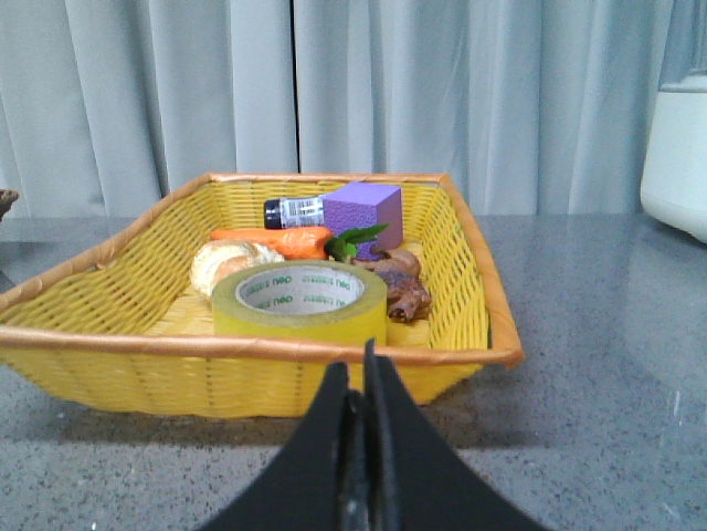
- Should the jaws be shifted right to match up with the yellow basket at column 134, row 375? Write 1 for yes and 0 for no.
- 0
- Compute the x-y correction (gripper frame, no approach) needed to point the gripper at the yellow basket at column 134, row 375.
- left 0.116 metres; down 0.089 metres
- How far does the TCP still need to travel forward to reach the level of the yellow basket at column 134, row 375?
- 0.145 metres
